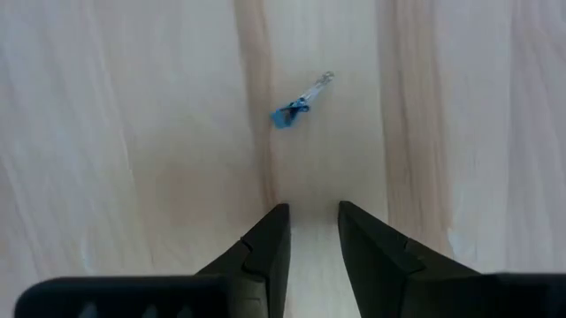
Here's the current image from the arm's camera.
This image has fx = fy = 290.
What is the two-direction offset between the gripper axis and the small blue clip seen at (x=292, y=110)?
0.8 centimetres to the left, then 3.8 centimetres up
